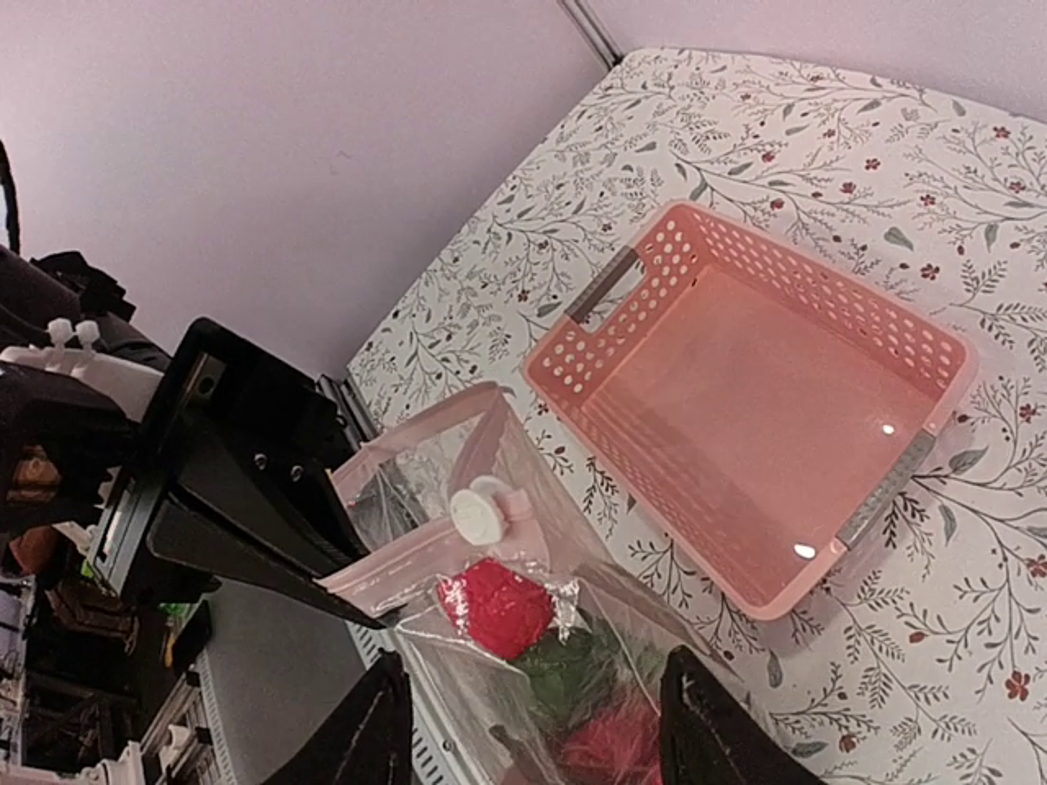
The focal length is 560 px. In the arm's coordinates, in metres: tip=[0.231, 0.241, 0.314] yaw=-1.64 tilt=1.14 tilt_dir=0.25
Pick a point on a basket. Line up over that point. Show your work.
Basket: at (820, 287)
Spot straight below the gripper: (799, 684)
Gap right in the image ~ 0.090 m
Gap up in the image ~ 0.257 m
Image right, in the arm's axes = (cos(yaw), sin(yaw)) = (cos(-1.64), sin(-1.64)) = (-0.069, -0.998)
Image up, in the arm's axes = (-sin(yaw), cos(yaw)) = (0.998, -0.069)
Move = gap right * image right + gap up * image up = 0.090 * (-0.069, -0.998) + 0.257 * (0.998, -0.069) = (0.250, -0.108) m
Goal = tip + move = (0.231, 0.241) + (0.250, -0.108) = (0.481, 0.133) m
Length of the move = sqrt(0.250**2 + (-0.108)**2) = 0.272 m
Lined up before the move (within 0.02 m)? 0.272 >= 0.02, so no
